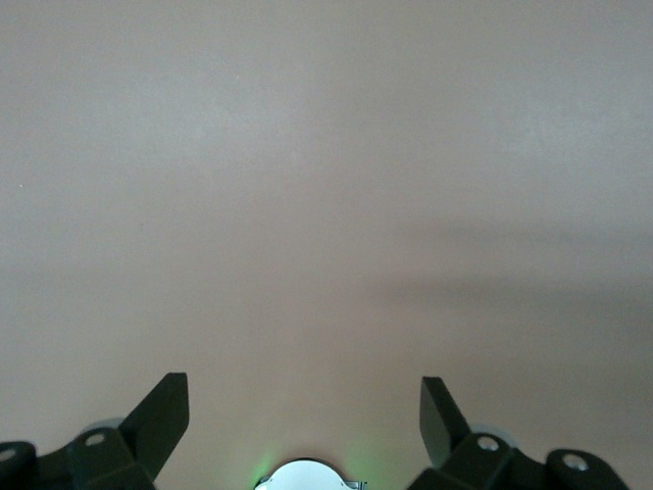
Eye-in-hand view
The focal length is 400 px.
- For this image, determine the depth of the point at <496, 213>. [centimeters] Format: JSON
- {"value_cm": 59.8}
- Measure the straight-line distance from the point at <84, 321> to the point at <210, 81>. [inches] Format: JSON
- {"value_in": 17.5}
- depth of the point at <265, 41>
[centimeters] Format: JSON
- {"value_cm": 56.4}
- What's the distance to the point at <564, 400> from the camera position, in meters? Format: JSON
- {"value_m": 0.650}
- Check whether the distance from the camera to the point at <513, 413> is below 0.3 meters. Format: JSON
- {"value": false}
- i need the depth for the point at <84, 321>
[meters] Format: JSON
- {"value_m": 0.657}
